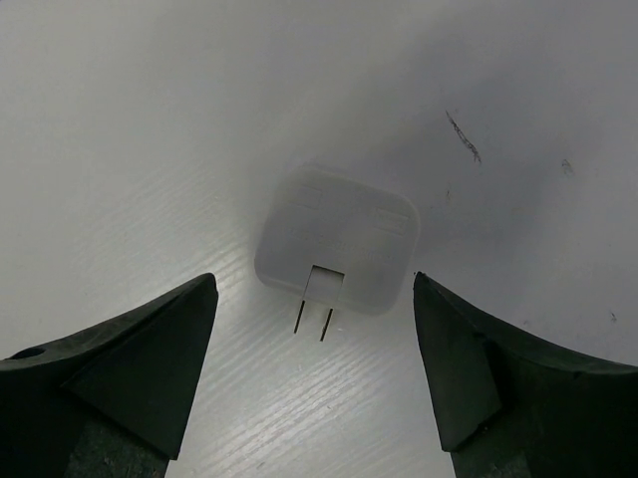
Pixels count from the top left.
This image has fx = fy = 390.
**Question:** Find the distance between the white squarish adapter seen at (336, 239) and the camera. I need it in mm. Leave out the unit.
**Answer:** 178

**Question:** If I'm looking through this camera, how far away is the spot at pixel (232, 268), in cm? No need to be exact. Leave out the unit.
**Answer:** 18

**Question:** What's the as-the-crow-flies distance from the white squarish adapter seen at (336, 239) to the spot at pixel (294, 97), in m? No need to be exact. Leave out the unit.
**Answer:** 0.07

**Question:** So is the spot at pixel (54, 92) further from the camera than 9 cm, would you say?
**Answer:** Yes

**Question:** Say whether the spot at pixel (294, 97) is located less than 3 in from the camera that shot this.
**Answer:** No

